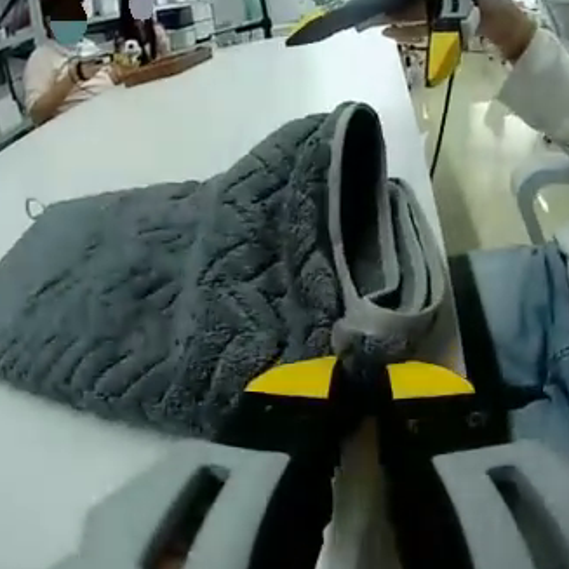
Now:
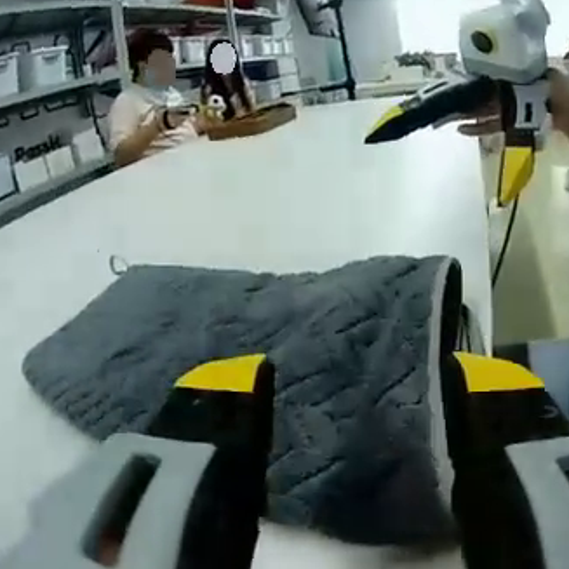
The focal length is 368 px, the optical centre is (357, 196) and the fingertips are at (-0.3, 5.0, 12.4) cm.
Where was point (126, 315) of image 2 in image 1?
[47, 251]
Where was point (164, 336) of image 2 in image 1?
[89, 259]
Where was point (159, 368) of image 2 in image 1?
[85, 289]
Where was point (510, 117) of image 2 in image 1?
[436, 12]
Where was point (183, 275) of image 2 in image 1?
[104, 201]
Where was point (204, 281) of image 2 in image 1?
[126, 200]
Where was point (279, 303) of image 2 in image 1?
[207, 203]
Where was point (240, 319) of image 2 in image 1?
[168, 225]
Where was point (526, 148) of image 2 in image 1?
[453, 34]
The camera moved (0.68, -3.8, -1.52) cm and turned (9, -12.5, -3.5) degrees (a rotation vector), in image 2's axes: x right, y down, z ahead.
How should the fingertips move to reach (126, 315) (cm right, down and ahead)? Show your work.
Match in image 1: (47, 251)
Lens distortion: too large to triangulate
Estimated depth ≈ 25.7 cm
Right of the camera ≈ -19.8 cm
Down from the camera ≈ 10.2 cm
From the fingertips = (right, down, depth) - fingertips = (-19.8, 10.2, 25.7) - (-0.3, 5.0, 12.4) = (-19.5, 5.2, 13.3) cm
Would closing now pinch that exact spot? no
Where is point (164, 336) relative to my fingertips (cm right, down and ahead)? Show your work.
Match in image 1: (89, 259)
Lens distortion: too large to triangulate
Estimated depth ≈ 23.1 cm
Right of the camera ≈ -14.3 cm
Down from the camera ≈ 10.4 cm
From the fingertips = (right, down, depth) - fingertips = (-14.3, 10.4, 23.1) - (-0.3, 5.0, 12.4) = (-14.0, 5.4, 10.7) cm
Would closing now pinch that exact spot? no
